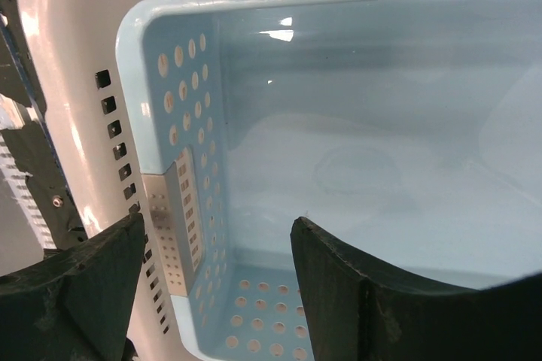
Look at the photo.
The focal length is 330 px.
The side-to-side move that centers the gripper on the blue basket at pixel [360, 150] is 3.6 in to the right.
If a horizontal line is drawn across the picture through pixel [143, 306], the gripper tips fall above it.
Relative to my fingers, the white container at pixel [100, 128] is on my left.
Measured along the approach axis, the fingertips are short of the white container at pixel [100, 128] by 0.6 in.
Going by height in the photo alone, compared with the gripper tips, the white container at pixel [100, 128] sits higher.
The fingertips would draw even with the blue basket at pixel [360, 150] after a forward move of 2.6 in.
